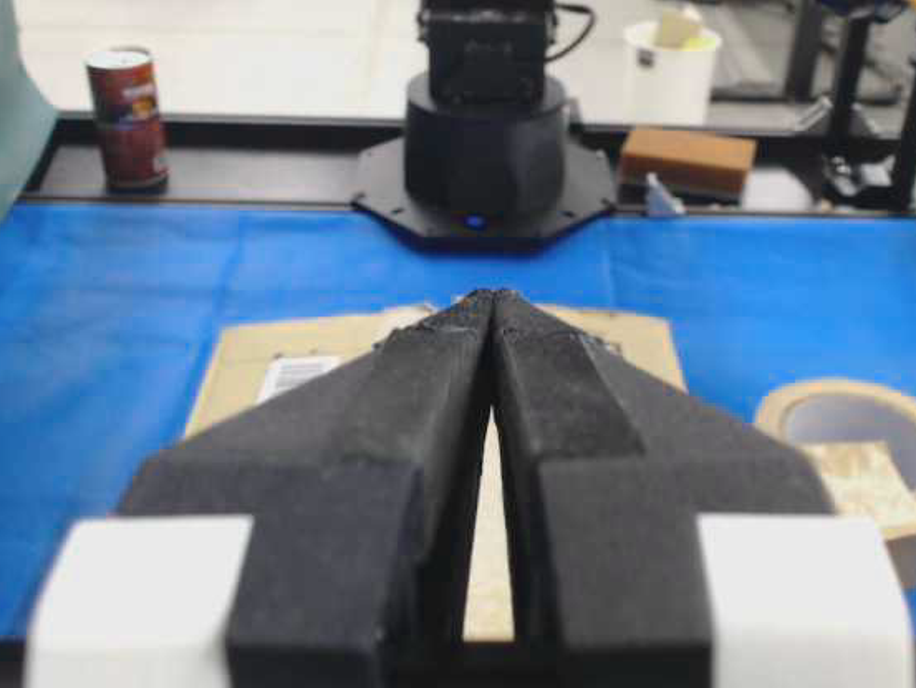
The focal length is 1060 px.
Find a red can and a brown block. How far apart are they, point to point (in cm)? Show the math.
Red can: at (126, 115), depth ≈ 81.4 cm
Brown block: at (686, 159), depth ≈ 81.3 cm
Gap across the image ≈ 43.4 cm
Depth gap = 81.4 − 81.3 = 0.1 cm
Total distance = √(gap across the image² + depth gap²) = √(43.4² + 0.1²) = 43.4 cm
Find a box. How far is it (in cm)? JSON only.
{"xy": [305, 350], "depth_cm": 45.9}
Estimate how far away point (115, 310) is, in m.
0.673
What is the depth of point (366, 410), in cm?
8.8
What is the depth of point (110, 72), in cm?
79.4
